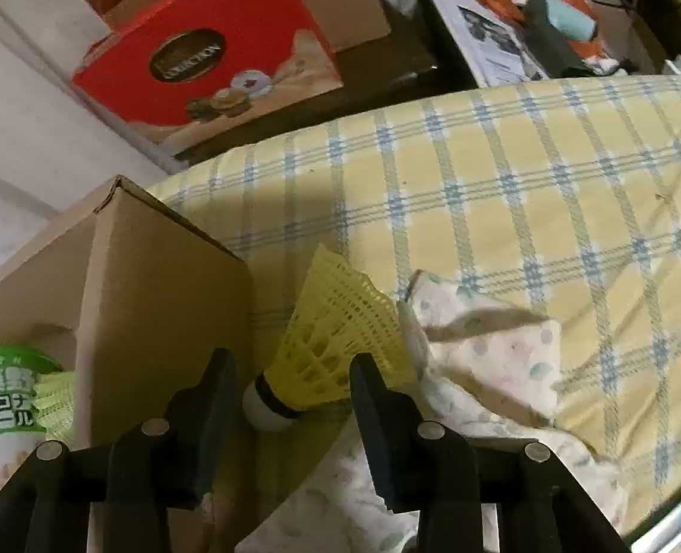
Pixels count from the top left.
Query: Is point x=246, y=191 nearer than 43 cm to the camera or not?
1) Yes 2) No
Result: 1)
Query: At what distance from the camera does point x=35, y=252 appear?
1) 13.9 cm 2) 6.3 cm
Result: 1)
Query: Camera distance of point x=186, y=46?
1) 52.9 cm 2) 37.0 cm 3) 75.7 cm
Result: 2)
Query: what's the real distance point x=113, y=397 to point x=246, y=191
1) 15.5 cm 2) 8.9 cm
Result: 1)
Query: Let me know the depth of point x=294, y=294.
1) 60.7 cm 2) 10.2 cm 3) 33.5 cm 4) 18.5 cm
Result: 4)
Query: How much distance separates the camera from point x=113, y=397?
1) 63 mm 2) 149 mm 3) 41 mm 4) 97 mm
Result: 4)
